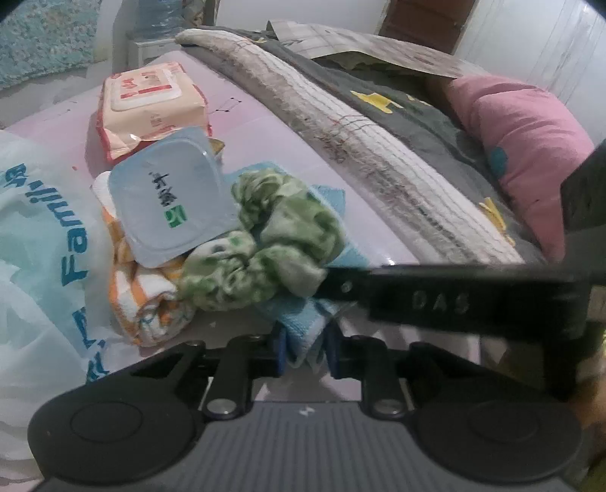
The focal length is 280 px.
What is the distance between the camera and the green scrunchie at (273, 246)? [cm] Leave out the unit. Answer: 13.5
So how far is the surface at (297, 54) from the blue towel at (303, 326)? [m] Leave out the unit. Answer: 0.429
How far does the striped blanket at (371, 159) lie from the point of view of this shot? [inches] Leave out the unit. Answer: 10.1
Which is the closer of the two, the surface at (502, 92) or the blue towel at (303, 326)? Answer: blue towel at (303, 326)
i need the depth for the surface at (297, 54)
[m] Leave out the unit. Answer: 0.368
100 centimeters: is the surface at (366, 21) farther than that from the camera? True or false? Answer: True
